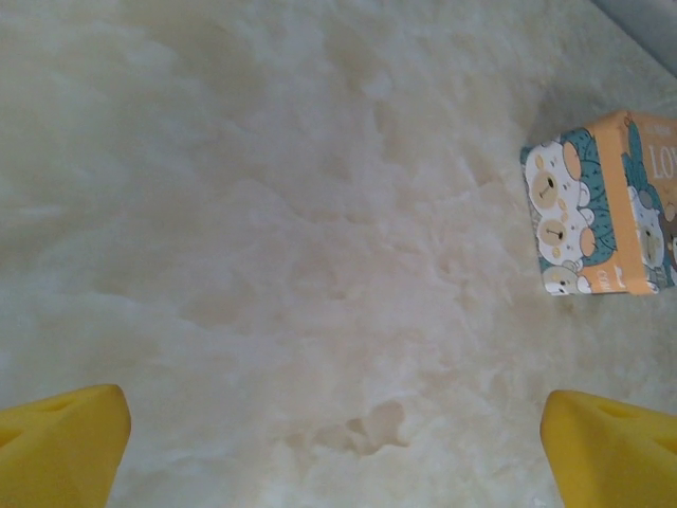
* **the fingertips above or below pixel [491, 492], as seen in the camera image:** above
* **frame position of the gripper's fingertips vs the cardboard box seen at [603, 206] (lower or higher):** lower
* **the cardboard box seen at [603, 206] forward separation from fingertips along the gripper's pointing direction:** 209 mm
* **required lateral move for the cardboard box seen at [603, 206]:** right
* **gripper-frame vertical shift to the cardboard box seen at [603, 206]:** 24 mm down
